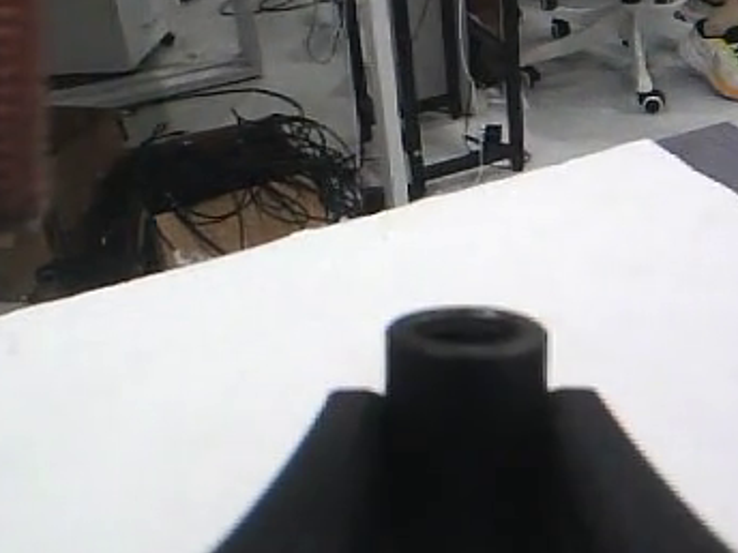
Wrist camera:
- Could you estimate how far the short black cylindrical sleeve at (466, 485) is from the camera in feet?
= 0.4
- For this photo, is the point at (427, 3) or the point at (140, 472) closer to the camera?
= point at (140, 472)
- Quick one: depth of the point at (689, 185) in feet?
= 2.4
